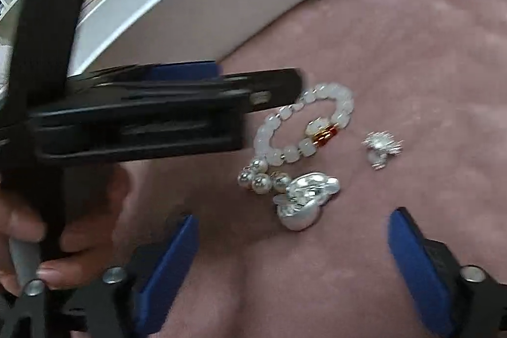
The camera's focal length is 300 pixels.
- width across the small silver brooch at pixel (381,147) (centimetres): 1.9
